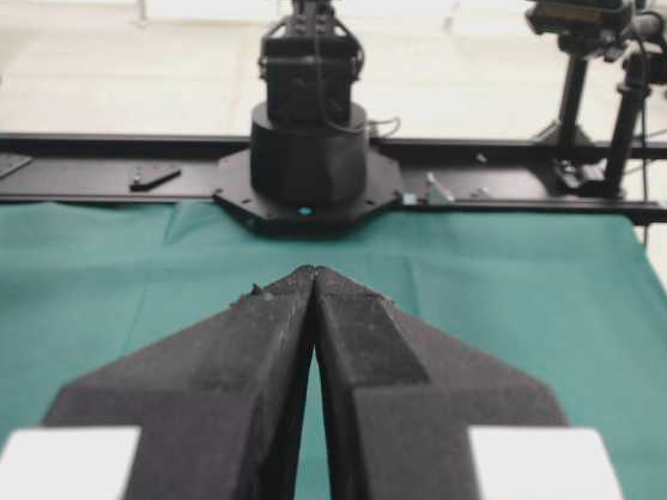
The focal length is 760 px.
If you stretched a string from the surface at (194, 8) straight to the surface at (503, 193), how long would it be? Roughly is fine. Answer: 2994 millimetres.
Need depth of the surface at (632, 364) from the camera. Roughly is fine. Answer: 548 millimetres.
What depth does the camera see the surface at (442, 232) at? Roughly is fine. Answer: 676 millimetres.
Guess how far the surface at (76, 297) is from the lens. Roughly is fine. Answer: 565 millimetres.
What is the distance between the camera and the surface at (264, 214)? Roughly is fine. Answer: 651 millimetres.
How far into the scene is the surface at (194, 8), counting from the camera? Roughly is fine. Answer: 3447 millimetres.
